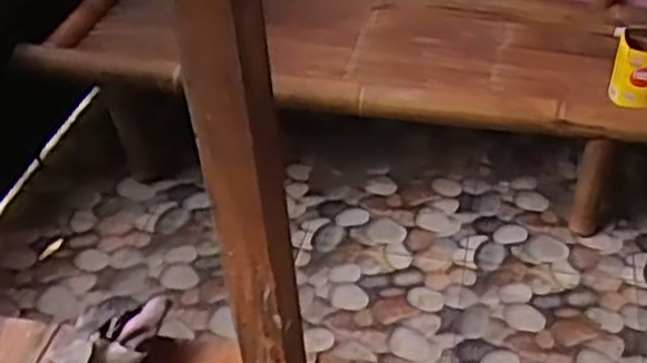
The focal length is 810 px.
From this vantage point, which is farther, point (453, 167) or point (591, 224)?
point (453, 167)

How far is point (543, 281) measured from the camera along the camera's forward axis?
1874 millimetres

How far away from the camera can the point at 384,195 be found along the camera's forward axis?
213.9 cm

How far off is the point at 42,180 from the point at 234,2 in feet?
6.456

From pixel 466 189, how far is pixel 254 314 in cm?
161.0

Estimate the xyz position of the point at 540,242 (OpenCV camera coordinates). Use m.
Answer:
(0.538, 0.151, 1.970)

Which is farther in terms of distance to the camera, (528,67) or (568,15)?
(568,15)

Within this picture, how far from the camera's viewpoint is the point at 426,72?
6.501 feet

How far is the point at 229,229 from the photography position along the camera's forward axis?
0.538m

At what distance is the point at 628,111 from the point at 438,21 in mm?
697

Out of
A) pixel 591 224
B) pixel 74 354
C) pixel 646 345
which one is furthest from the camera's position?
pixel 591 224

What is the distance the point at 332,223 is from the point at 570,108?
0.666 m

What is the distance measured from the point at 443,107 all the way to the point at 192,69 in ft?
4.817

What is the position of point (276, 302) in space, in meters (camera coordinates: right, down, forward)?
(-0.032, 0.085, 0.579)

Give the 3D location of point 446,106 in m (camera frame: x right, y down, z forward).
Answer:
(0.289, -0.176, 1.877)

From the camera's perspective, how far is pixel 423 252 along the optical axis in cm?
197.5

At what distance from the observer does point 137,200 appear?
87.12 inches

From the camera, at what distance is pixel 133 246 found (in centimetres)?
208.3

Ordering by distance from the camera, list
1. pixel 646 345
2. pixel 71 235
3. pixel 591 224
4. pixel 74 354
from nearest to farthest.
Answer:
pixel 74 354 → pixel 646 345 → pixel 591 224 → pixel 71 235

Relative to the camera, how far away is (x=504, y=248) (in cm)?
198.8

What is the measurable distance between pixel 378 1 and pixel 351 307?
3.404 feet

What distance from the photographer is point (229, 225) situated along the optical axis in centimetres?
53.6
